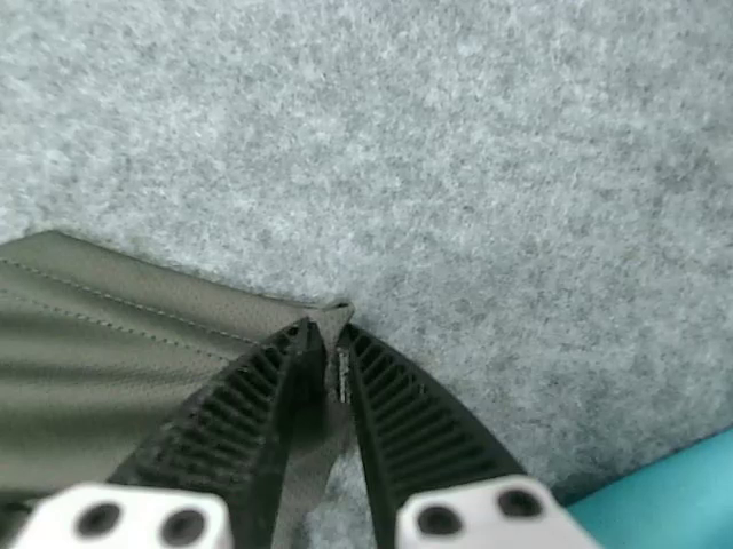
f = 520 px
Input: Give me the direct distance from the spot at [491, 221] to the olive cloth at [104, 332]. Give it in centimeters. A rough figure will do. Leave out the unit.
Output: 10
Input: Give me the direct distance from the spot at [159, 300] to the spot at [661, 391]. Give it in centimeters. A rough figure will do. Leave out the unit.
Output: 13
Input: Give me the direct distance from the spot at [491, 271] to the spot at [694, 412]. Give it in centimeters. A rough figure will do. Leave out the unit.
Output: 7
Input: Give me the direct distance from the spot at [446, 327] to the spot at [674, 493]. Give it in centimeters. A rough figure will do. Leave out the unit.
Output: 7
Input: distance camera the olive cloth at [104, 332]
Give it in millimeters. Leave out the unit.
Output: 126
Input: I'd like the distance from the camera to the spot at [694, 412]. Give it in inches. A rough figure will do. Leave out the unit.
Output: 5
